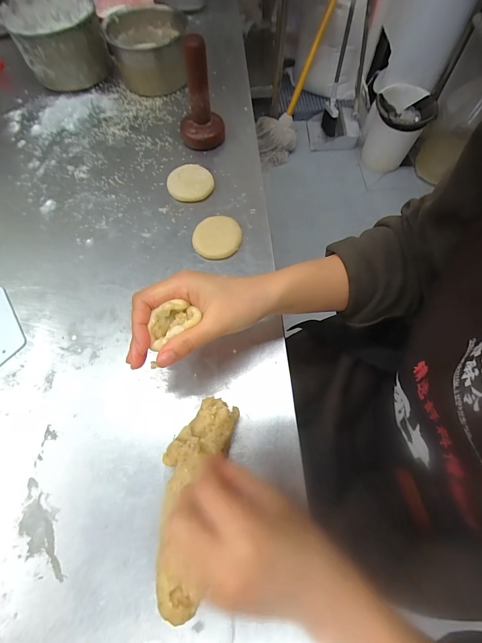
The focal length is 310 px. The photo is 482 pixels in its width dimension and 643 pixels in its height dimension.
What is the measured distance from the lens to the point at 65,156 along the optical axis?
18.58 inches

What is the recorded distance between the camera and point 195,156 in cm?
47.2

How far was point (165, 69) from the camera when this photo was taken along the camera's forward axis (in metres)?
0.49

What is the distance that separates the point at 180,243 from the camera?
1.348 feet

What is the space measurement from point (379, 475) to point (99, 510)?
29.4 centimetres

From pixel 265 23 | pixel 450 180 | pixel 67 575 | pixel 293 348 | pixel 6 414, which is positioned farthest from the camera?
pixel 265 23

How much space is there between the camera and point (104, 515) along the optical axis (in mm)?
289

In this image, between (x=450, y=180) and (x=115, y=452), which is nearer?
(x=450, y=180)

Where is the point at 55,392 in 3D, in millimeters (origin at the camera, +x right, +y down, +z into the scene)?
(-202, 77, 335)

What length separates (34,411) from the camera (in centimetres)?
32.7

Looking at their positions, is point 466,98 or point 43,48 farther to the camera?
point 466,98

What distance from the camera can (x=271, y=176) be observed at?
152.7cm

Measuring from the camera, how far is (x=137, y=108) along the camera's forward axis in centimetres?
52.0

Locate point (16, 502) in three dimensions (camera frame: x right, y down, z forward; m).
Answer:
(-0.214, 0.173, 0.294)

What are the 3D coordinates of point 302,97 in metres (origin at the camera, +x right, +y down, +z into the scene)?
(0.331, -1.215, 1.674)

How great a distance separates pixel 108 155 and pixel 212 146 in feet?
0.53

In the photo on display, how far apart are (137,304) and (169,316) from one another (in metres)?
0.03

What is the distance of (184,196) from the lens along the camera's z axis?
435mm

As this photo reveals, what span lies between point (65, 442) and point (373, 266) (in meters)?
0.36

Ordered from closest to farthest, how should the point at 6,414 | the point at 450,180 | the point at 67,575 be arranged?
the point at 450,180 < the point at 67,575 < the point at 6,414

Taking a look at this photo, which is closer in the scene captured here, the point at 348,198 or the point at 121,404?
the point at 121,404

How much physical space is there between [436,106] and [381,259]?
5.353 feet

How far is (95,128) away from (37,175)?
12.3 centimetres
